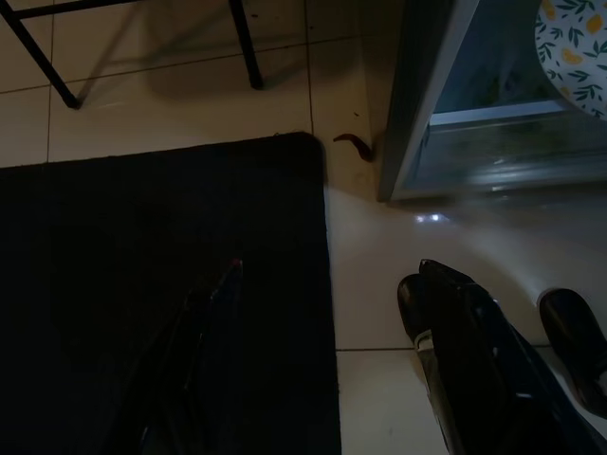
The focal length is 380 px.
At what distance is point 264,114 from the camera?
73.4 centimetres

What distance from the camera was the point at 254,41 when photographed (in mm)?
767

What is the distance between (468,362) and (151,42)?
92.0 centimetres

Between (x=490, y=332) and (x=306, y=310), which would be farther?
(x=306, y=310)

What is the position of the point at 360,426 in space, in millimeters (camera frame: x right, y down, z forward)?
(83, 303, 584)

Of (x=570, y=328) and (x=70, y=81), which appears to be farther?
(x=70, y=81)

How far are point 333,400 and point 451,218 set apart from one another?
0.349 meters

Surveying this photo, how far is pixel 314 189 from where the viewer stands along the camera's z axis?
0.656 meters

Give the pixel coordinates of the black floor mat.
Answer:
(161, 295)

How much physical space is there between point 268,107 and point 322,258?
319mm

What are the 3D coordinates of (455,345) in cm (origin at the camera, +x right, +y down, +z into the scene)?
(3.3, 2.6, 8.4)

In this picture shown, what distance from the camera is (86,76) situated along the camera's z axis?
79.7cm

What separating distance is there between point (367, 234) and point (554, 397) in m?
0.580

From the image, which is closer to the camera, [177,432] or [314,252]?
[177,432]

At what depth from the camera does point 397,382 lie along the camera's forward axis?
58.6 centimetres

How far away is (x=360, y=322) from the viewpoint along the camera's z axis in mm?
610

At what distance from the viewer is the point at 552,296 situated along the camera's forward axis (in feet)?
1.921

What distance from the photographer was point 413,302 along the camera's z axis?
574 mm
